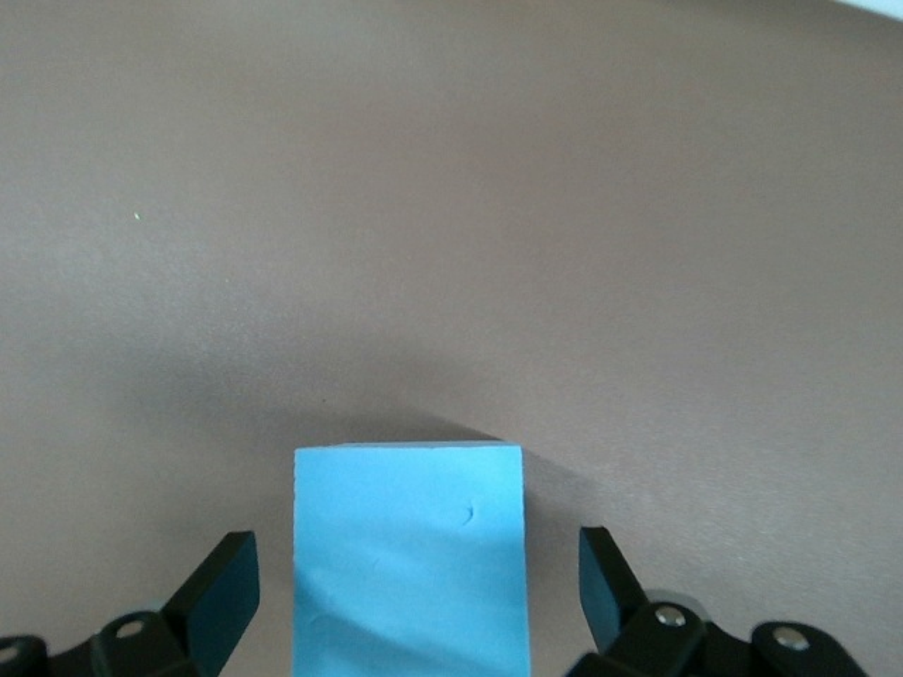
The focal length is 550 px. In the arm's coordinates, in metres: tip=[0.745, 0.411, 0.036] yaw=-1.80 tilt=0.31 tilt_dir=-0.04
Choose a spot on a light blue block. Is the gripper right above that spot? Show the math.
Light blue block: pixel (411, 557)
Where the gripper would land: (419, 539)
Gap right in the image ≈ 0.002 m
Gap up in the image ≈ 0.001 m
Image right, in the arm's axes = (cos(yaw), sin(yaw)) = (cos(-1.80), sin(-1.80)) = (-0.227, -0.974)
Image up, in the arm's axes = (-sin(yaw), cos(yaw)) = (0.974, -0.227)
Move = gap right · image right + gap up · image up = 0.002 · (-0.227, -0.974) + 0.001 · (0.974, -0.227) = (0.001, -0.002) m
New position = tip + move = (0.745, 0.411) + (0.001, -0.002) = (0.746, 0.409) m
Distance to move = √(0.001² + (-0.002)²) = 0.002 m
Lined up (within 0.02 m)? 0.002 < 0.02, so yes
